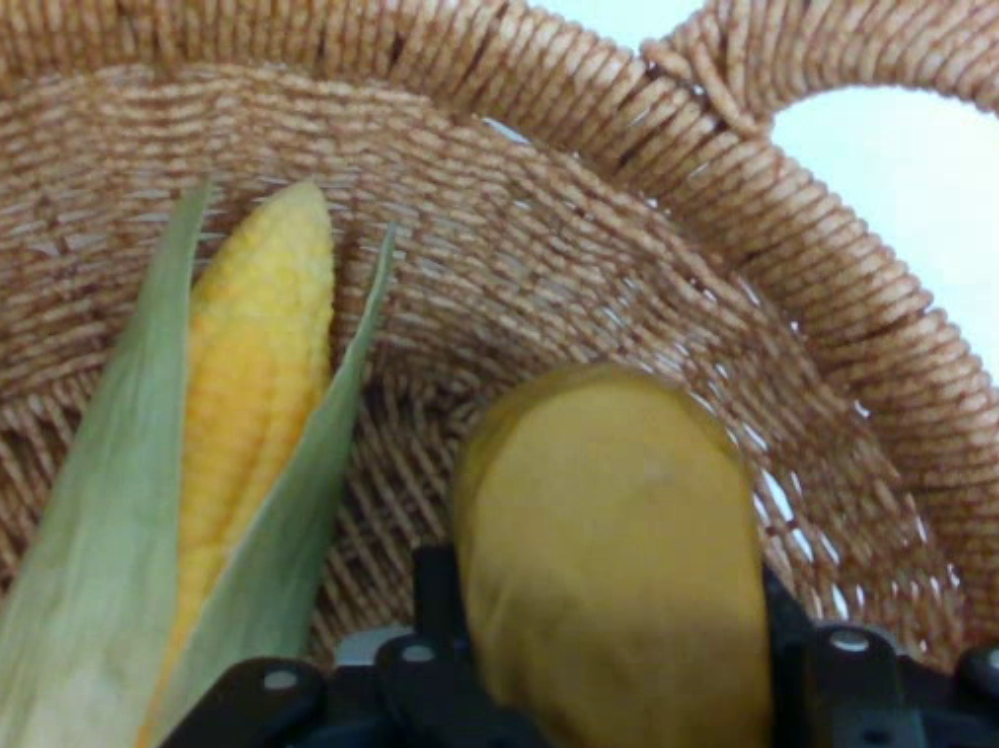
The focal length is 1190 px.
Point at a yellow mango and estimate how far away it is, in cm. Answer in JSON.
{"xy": [609, 575], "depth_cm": 15.8}
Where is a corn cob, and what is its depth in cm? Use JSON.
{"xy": [241, 375], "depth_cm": 19.8}
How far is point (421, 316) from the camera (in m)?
0.237
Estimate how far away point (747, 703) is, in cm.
15.4
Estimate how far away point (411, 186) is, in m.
0.217
